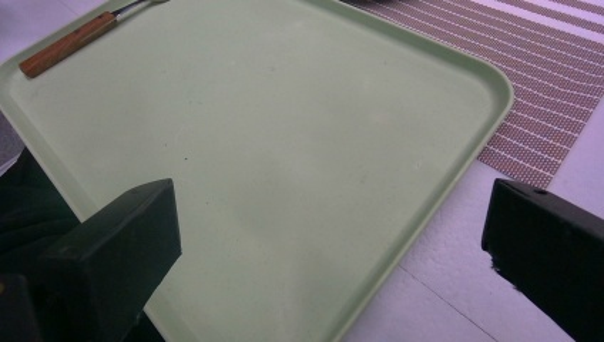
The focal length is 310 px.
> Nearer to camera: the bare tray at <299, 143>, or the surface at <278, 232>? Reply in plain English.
The bare tray at <299, 143> and the surface at <278, 232> differ in depth, and the closer of them is the surface at <278, 232>.
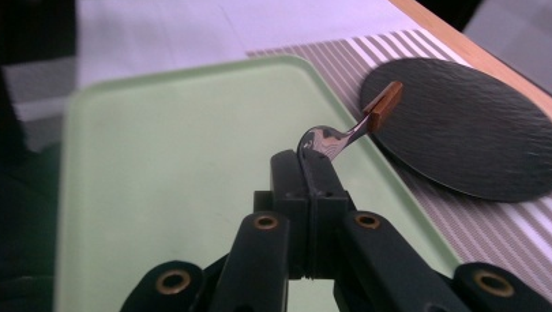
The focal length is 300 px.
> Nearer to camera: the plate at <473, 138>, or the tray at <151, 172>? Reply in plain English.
The plate at <473, 138> and the tray at <151, 172> differ in depth, and the closer of them is the tray.
